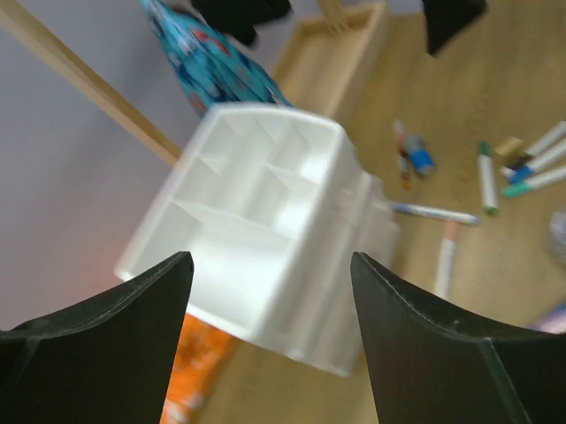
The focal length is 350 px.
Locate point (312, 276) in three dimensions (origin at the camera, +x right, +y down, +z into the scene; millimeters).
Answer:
(28, 61, 356)

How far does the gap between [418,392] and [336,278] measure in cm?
31.5

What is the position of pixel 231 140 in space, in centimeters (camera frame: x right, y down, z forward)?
(-6.9, -9.6, 44.3)

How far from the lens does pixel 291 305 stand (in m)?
0.335

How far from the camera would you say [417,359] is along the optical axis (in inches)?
3.11

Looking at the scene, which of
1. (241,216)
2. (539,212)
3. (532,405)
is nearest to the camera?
(532,405)

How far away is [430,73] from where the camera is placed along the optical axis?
0.641 m

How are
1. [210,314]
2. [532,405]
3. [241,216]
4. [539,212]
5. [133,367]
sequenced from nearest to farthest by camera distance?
[532,405] < [133,367] < [210,314] < [241,216] < [539,212]

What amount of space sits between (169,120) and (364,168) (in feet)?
1.393

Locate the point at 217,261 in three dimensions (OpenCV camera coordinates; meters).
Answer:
(-0.075, 0.050, 0.385)

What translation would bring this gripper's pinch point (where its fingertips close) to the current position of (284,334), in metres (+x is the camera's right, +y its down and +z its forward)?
(0.005, 0.097, 0.188)

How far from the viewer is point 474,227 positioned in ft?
1.539

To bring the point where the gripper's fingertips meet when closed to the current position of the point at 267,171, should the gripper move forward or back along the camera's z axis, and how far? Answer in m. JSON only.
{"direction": "forward", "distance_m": 0.208}

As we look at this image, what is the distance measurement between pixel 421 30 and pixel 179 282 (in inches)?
30.57

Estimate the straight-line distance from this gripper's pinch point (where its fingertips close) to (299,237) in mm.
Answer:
175

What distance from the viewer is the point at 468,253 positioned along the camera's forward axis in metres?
0.457

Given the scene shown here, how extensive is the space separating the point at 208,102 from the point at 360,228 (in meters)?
0.272

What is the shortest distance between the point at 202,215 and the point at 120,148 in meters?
0.389

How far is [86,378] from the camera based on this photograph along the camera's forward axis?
70mm

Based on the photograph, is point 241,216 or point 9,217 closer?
point 241,216

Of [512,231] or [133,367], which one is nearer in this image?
[133,367]

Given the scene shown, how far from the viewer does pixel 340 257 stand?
1.280 feet

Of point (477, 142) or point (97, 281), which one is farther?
point (97, 281)

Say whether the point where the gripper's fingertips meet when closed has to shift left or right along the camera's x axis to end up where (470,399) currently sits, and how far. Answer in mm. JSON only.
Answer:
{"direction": "right", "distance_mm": 39}

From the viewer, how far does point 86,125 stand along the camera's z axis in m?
0.613

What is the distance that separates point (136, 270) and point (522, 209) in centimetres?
48.1

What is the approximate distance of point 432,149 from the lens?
0.560 metres
